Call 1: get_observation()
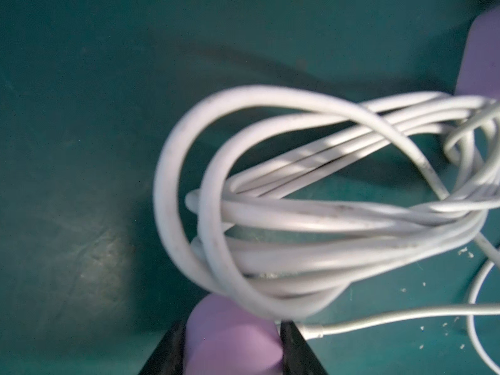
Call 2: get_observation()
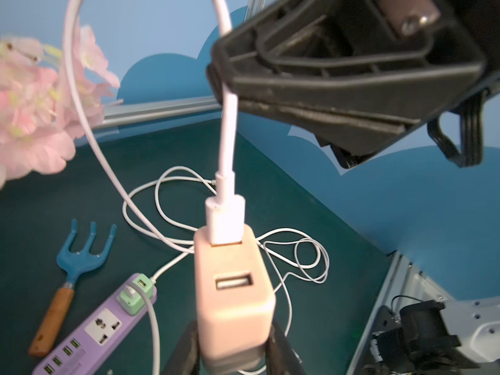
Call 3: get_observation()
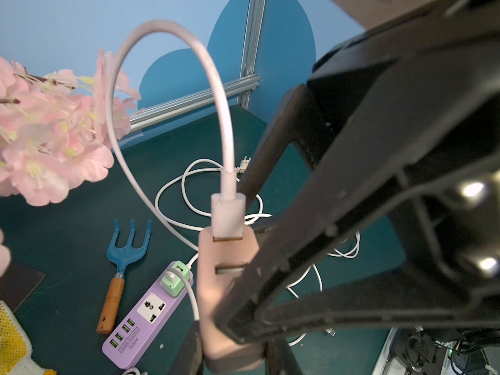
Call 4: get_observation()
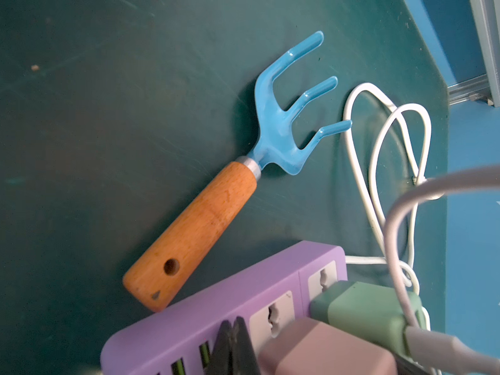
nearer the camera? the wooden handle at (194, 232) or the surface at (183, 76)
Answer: wooden handle at (194, 232)
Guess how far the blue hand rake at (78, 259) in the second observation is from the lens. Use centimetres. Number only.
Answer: 30.8
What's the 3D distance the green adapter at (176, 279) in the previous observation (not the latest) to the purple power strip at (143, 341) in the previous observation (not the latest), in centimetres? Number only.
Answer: 8.8
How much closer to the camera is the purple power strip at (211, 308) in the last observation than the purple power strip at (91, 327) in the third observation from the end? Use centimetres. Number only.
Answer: 15.4
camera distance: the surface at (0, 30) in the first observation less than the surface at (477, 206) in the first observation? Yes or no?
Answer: Yes
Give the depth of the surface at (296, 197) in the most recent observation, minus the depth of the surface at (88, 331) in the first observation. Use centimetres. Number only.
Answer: 9.0
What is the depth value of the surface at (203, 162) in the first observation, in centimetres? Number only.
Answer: 8.8
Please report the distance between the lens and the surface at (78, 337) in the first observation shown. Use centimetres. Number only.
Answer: 8.1
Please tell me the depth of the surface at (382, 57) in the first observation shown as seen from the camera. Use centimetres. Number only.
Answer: 10.7
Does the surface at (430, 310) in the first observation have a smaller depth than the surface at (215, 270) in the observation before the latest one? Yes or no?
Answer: No
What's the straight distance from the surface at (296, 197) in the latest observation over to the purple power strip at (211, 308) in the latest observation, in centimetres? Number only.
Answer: 10.6
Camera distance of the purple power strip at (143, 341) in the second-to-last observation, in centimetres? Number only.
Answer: 27.4
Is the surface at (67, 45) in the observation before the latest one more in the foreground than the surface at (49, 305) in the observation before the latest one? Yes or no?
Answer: No
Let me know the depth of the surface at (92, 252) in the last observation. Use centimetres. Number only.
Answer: 8.2
